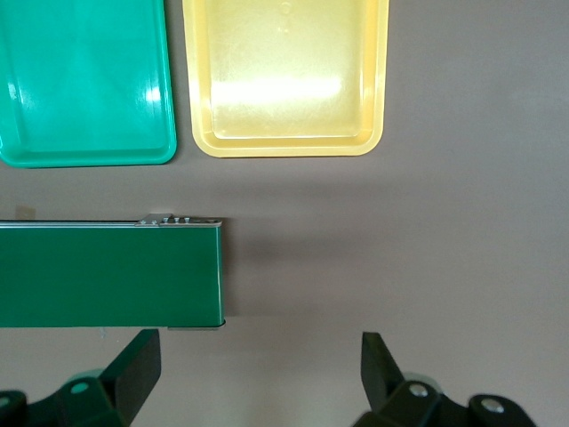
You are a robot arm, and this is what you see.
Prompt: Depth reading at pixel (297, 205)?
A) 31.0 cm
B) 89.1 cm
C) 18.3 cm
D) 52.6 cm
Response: D

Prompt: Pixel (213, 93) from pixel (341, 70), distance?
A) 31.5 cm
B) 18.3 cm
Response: B

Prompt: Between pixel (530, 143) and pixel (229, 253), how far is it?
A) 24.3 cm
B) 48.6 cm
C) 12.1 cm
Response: B

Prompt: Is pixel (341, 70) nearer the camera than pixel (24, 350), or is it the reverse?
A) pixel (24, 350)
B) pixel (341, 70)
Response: B

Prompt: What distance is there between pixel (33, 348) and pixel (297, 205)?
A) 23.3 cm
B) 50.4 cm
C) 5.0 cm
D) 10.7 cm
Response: B

